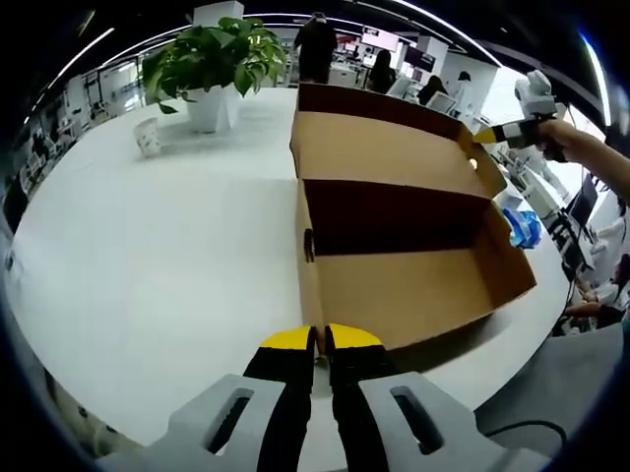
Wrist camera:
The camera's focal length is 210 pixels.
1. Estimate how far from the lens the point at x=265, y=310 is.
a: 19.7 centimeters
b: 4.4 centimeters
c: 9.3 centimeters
a
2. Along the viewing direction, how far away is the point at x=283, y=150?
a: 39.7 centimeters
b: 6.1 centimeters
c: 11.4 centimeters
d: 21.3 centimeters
a
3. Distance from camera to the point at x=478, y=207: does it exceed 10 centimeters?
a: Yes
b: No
a
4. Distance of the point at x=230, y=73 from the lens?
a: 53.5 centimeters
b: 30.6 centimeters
b
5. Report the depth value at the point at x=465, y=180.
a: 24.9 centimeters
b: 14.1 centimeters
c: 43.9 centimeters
a
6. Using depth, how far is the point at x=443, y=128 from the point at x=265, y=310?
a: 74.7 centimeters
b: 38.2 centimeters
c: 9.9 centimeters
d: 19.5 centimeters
b
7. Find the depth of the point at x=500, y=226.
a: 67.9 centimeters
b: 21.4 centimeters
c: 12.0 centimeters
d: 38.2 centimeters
b
